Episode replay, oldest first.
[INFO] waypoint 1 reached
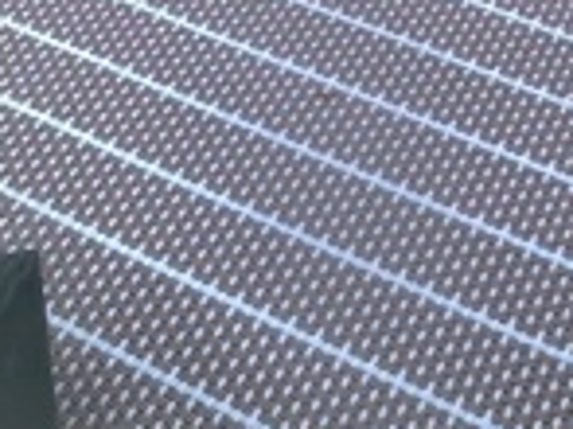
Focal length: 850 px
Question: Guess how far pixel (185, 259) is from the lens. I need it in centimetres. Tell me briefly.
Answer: 11.4 cm, roughly.

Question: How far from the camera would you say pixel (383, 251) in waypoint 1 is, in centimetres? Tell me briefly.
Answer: That's 11.4 cm.

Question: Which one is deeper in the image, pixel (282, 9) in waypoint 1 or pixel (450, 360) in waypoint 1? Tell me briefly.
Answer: pixel (282, 9) in waypoint 1

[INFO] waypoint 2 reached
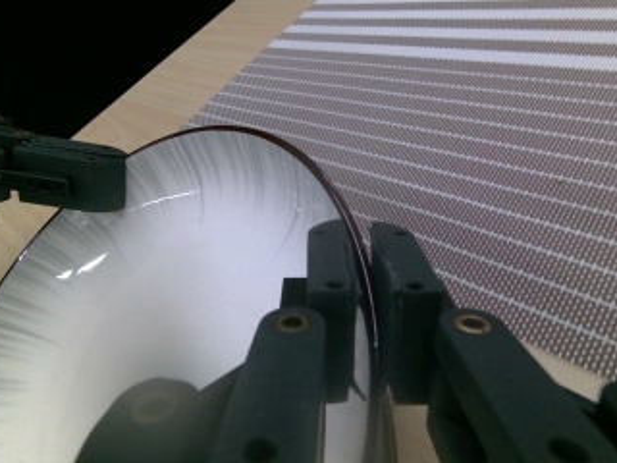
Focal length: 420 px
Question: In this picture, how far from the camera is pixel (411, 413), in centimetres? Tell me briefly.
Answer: The camera is 13.3 cm from pixel (411, 413).

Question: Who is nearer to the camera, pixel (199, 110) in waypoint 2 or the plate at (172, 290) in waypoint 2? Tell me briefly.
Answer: Pretty sure it's the plate at (172, 290) in waypoint 2.

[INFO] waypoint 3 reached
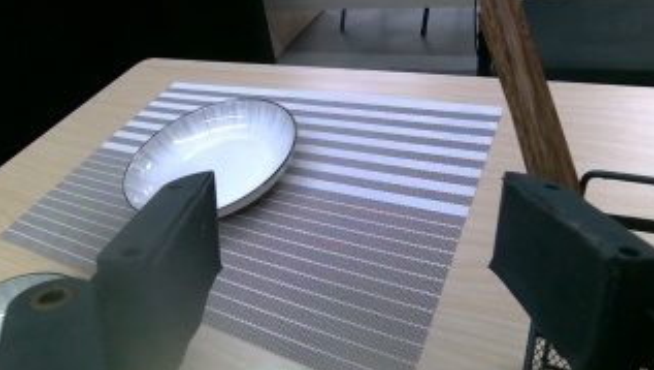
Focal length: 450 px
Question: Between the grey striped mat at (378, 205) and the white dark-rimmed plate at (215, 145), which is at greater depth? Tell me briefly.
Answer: That would be the white dark-rimmed plate.

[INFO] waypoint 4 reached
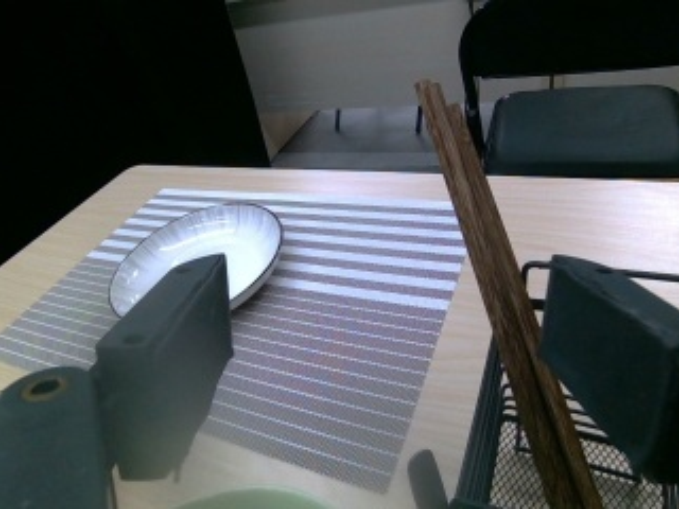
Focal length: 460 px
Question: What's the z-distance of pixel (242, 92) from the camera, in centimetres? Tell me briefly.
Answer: 148.9 cm or so.

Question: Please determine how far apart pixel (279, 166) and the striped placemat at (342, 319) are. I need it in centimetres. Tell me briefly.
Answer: Close to 175.7 cm.

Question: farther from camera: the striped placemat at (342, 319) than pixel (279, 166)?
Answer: no

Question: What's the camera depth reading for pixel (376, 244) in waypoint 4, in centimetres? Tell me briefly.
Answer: Around 45.8 cm.

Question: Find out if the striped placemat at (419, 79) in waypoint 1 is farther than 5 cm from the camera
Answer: yes

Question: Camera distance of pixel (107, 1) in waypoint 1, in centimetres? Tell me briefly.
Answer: The camera is 13.8 cm from pixel (107, 1) in waypoint 1.

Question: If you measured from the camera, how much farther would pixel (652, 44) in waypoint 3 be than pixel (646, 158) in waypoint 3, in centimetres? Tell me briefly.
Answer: 47.9 cm farther.

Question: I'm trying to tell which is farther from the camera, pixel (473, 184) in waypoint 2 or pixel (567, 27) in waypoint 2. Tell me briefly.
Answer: Pixel (567, 27) in waypoint 2 is further away.

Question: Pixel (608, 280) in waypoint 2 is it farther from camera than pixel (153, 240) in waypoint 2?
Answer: no

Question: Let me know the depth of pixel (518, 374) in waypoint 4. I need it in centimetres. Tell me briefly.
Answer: It's 18.1 cm away.

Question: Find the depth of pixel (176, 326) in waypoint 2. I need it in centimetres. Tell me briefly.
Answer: Pixel (176, 326) in waypoint 2 sits about 18.0 cm away.

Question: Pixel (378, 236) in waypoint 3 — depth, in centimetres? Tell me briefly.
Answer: About 36.1 cm from the camera.

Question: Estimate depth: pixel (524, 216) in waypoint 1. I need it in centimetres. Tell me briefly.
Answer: Approximately 11.6 cm.

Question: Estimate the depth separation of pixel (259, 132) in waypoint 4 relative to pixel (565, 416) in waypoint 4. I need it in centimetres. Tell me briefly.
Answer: 140.0 cm.

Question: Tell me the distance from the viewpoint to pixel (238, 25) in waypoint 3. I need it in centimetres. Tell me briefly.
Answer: It's about 155.0 cm away.

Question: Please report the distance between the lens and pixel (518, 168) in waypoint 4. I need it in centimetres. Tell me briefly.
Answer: Around 91.5 cm.

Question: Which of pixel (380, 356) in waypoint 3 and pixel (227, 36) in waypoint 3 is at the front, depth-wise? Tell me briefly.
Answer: Pixel (380, 356) in waypoint 3 is the nearer one.

